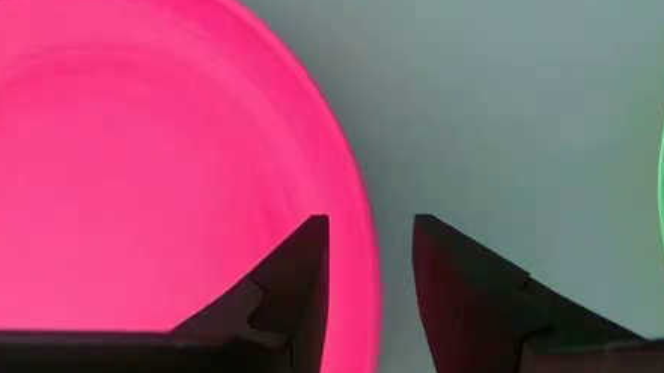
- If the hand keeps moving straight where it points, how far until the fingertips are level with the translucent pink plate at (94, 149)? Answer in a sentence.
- Along where the gripper points, the separation between its tips and the translucent pink plate at (94, 149) is 4.9 cm.
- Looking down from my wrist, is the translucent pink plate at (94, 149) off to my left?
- yep
